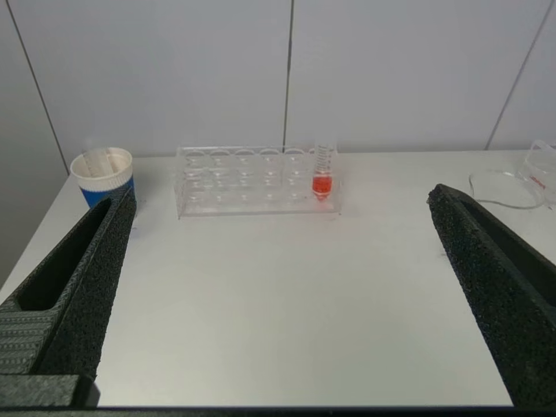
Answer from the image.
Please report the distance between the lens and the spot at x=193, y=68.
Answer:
58.7 cm
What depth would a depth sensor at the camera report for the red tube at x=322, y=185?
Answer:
53.9 cm
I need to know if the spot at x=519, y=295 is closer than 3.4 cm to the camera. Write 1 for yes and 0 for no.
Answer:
0
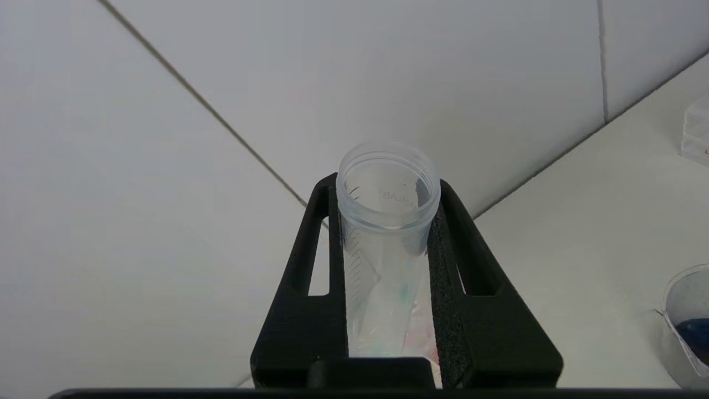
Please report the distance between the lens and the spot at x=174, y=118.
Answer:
31.2 cm
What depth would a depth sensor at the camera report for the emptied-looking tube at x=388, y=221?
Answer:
10.5 cm
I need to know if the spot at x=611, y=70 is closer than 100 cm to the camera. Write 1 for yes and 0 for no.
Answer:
1
